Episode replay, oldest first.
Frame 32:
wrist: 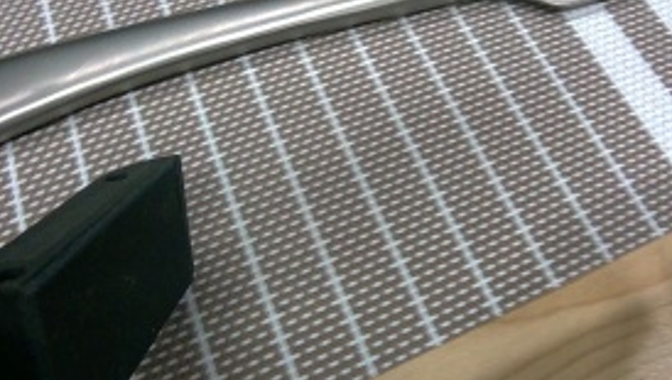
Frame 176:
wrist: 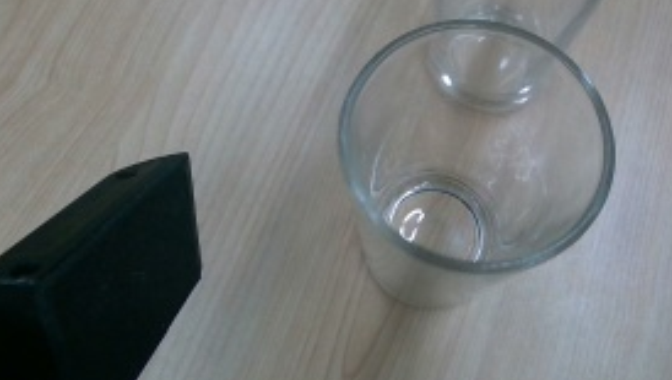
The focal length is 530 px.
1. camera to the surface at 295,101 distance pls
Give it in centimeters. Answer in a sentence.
That's 24.6 centimeters.
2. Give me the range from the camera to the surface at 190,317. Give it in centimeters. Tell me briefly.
22.3 centimeters from the camera.
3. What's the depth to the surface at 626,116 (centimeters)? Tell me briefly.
Estimated at 22.9 centimeters.
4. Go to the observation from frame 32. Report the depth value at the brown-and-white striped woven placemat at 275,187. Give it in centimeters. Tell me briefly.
Somewhere near 11.1 centimeters.
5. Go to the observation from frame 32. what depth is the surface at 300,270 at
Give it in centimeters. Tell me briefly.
10.4 centimeters or so.
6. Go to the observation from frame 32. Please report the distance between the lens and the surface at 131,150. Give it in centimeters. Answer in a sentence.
It's roughly 11.5 centimeters from the lens.
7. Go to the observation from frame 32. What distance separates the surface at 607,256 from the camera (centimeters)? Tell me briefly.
Approximately 10.2 centimeters.
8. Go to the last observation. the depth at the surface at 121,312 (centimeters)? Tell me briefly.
7.5 centimeters or so.
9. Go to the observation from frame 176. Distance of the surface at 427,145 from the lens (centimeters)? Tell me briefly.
Somewhere near 19.9 centimeters.
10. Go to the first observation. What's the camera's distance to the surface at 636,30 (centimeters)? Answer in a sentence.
That's 12.2 centimeters.
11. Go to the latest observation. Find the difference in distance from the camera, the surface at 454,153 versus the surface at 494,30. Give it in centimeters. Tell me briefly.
Approximately 7.5 centimeters.
